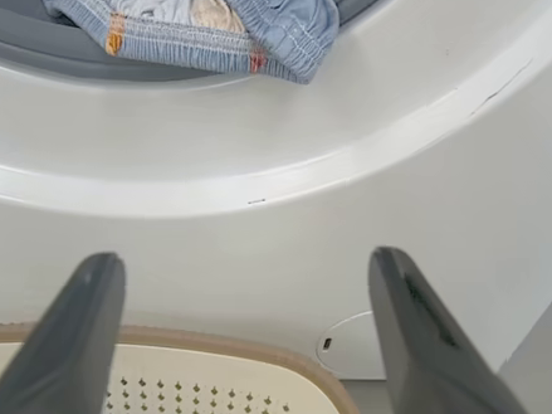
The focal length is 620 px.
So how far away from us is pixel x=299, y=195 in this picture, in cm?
It's about 32.3 cm away.
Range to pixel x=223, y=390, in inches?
15.7 in, roughly.
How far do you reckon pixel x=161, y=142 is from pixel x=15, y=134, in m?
Best guess: 0.072 m.
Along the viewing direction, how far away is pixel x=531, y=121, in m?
0.295 m from the camera.
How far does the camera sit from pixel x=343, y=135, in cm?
The camera is 31.0 cm from pixel x=343, y=135.
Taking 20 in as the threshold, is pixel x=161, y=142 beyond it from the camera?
No
